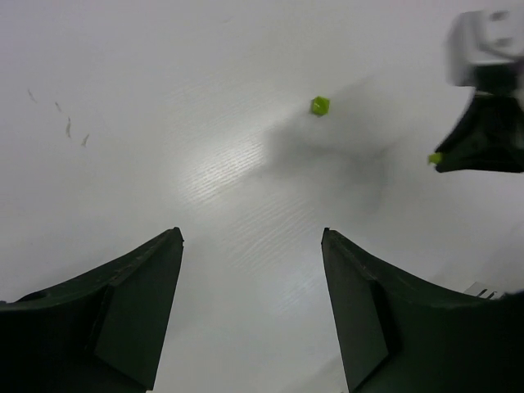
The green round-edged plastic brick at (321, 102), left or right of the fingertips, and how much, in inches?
2.9 to the right
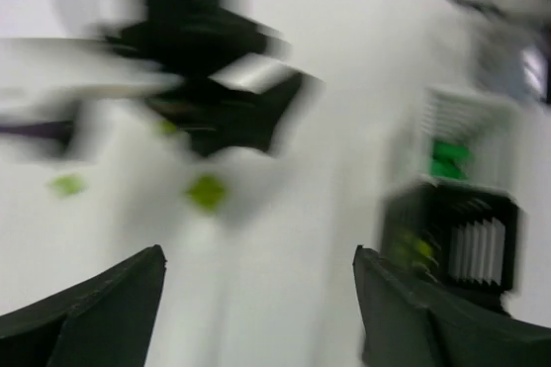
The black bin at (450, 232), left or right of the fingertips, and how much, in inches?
7.6 to the right
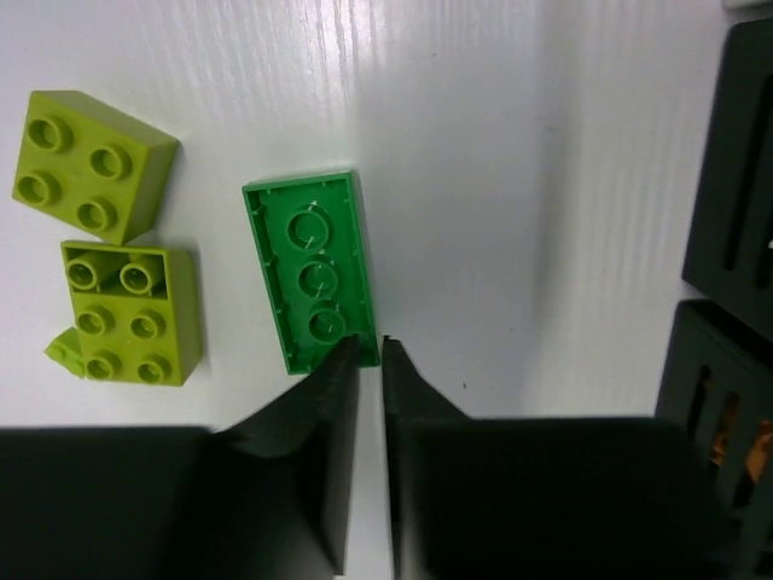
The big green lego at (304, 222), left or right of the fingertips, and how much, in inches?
0.8 to the left
